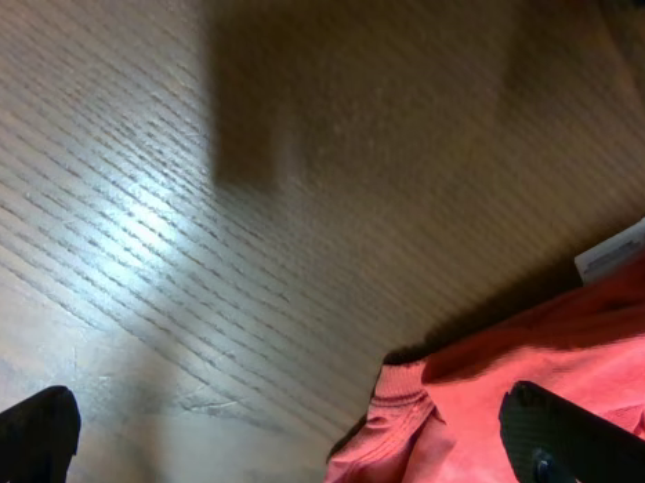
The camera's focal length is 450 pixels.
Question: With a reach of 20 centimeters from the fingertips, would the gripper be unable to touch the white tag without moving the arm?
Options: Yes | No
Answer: No

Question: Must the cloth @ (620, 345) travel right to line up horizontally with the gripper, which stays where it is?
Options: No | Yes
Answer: No

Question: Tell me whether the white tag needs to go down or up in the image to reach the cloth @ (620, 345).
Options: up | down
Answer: down

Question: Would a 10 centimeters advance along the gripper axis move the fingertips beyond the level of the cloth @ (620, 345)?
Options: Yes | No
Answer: Yes

